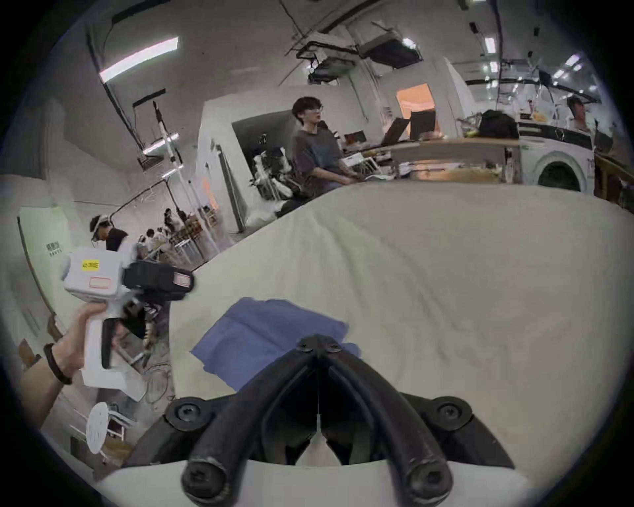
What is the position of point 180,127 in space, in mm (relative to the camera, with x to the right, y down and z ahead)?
(-4194, -3876, 3875)

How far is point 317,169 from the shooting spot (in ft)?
4.42

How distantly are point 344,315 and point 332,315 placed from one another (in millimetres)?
20

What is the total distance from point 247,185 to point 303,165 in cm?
275.1

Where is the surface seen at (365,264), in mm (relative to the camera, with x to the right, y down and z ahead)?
(96, 21, 362)

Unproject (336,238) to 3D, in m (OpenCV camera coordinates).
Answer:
(0.052, -0.042, 0.508)

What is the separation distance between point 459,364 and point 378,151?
112.0 centimetres

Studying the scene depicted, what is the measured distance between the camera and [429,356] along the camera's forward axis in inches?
6.53

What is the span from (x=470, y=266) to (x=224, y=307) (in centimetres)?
50.3

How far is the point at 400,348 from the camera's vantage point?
0.626 ft

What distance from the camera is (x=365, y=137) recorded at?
5084mm

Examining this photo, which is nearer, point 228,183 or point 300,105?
point 300,105

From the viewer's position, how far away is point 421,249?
339 millimetres

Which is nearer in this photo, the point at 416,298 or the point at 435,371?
the point at 435,371

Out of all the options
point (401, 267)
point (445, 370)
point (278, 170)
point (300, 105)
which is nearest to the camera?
point (445, 370)

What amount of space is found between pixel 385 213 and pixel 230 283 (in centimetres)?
50.5

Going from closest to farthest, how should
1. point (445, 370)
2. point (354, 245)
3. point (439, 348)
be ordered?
1. point (445, 370)
2. point (439, 348)
3. point (354, 245)

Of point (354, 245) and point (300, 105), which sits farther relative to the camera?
point (300, 105)

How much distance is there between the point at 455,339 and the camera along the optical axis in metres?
0.17

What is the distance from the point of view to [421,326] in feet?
0.67

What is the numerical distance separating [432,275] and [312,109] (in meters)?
1.53

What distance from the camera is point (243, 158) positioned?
347.7cm

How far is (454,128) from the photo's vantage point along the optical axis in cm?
356.9
